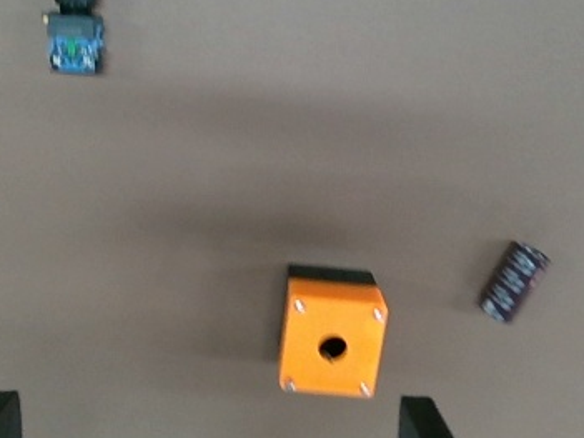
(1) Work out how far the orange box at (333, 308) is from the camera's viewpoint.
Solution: 47.5 cm.
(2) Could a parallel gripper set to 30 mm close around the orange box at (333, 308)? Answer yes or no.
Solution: No.
